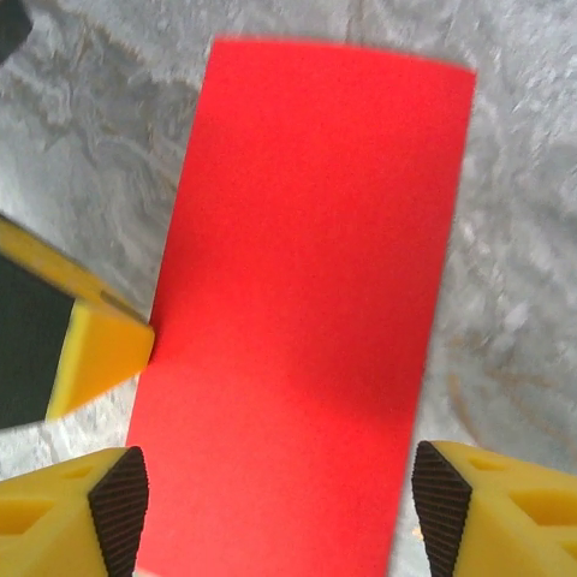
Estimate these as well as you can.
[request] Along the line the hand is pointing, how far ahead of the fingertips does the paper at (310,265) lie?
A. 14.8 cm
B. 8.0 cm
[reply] B
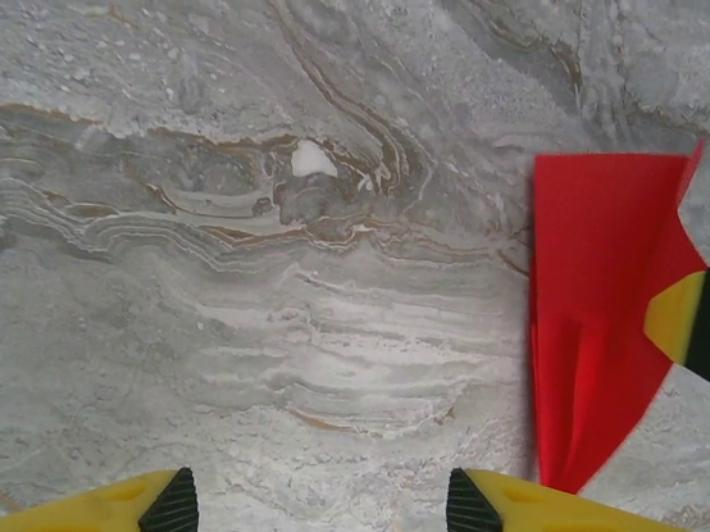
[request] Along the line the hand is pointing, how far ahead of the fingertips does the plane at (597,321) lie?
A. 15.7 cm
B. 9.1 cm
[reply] A
